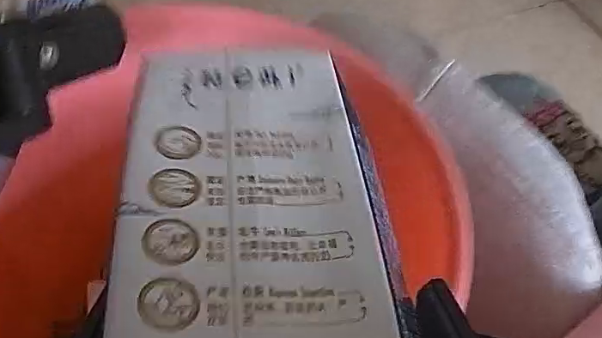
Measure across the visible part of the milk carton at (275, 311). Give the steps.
Physical size ≈ 5.3 cm
Edge pixels: (106, 311), (398, 311)
Size in pixels = 398 - 106 = 292 px
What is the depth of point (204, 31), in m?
0.230
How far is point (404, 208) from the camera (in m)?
0.187
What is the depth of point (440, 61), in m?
0.273
